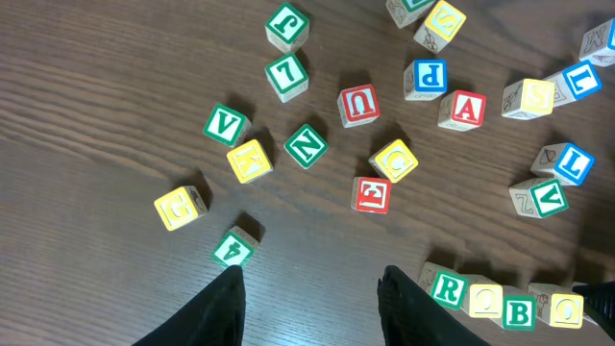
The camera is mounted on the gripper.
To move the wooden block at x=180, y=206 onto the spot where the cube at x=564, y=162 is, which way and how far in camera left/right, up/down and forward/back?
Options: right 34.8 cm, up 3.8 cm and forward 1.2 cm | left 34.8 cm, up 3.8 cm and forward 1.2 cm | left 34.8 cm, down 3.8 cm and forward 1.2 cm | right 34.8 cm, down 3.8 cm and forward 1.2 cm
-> right 34.8 cm, up 3.8 cm and forward 1.2 cm
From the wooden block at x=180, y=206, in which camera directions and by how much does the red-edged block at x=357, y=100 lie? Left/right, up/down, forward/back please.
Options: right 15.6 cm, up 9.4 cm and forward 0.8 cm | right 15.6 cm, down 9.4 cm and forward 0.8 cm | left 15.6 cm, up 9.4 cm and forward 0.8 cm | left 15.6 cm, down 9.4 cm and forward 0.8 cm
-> right 15.6 cm, up 9.4 cm and forward 0.8 cm
